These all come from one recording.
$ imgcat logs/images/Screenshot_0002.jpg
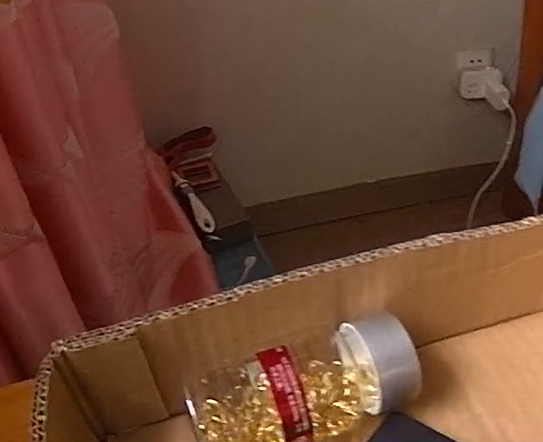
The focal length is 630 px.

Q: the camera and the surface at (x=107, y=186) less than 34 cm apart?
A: Nope.
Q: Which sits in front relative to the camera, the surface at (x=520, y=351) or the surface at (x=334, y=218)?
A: The surface at (x=520, y=351).
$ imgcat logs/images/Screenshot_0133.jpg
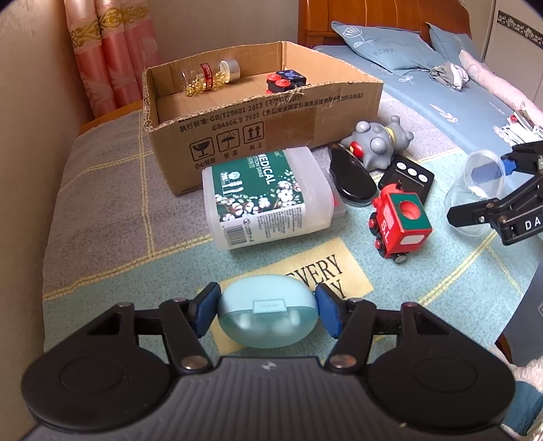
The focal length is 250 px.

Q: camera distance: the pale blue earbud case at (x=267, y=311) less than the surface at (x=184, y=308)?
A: Nope.
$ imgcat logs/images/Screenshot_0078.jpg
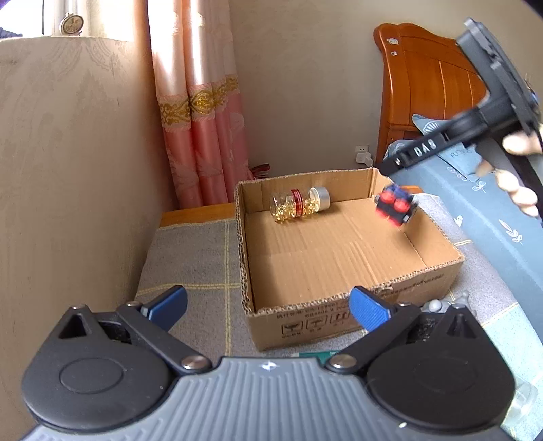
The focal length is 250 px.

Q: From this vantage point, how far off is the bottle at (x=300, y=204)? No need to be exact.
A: 38 cm.
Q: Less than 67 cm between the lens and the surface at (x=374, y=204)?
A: Yep.
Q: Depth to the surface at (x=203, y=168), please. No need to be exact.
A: 55 cm.
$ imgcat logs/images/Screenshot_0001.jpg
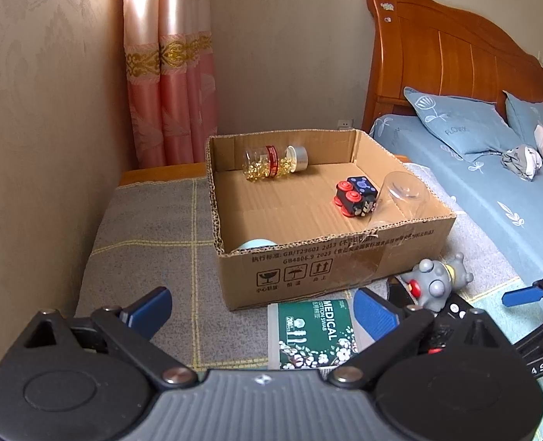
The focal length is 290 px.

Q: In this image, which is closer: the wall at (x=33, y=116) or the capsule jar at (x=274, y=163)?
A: The wall.
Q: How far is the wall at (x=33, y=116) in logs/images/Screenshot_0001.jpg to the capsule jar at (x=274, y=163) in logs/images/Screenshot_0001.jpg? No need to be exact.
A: 32 cm.
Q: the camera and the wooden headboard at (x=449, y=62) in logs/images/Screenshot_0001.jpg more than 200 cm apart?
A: Nope.
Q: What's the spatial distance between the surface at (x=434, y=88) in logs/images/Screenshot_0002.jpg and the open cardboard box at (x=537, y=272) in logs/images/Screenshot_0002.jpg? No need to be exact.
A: 97 cm.
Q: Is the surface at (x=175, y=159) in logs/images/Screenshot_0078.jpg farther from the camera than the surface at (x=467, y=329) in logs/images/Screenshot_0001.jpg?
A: Yep.
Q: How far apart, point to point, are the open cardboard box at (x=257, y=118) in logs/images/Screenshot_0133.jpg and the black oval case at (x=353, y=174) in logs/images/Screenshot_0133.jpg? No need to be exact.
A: 10 cm.
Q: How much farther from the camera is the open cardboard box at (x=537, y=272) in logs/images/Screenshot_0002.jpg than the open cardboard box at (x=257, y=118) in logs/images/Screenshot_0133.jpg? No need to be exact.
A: 8 cm.
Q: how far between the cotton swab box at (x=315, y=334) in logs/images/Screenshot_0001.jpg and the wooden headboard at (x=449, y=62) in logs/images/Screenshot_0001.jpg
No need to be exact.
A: 148 cm.
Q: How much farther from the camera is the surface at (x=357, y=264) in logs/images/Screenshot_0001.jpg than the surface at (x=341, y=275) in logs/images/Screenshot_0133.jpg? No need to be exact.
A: 8 cm.
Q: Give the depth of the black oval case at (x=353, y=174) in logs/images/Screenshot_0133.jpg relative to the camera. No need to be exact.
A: 23 cm.
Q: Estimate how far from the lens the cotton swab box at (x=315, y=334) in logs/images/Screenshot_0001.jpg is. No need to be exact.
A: 19 cm.
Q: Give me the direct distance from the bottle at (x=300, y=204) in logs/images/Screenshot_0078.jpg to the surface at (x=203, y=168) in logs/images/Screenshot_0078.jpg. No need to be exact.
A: 27 cm.
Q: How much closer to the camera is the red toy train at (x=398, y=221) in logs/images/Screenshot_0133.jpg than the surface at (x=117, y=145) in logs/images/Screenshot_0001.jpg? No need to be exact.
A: 33 cm.
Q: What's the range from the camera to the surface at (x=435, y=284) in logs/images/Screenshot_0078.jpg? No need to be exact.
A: 24 cm.
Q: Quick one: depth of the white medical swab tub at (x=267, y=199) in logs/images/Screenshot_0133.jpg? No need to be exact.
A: 16 cm.
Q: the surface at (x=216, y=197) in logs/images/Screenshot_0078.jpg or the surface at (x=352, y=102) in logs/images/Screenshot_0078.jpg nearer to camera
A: The surface at (x=216, y=197) in logs/images/Screenshot_0078.jpg.
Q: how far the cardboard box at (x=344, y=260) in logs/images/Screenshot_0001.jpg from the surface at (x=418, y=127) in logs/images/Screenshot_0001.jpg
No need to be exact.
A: 105 cm.
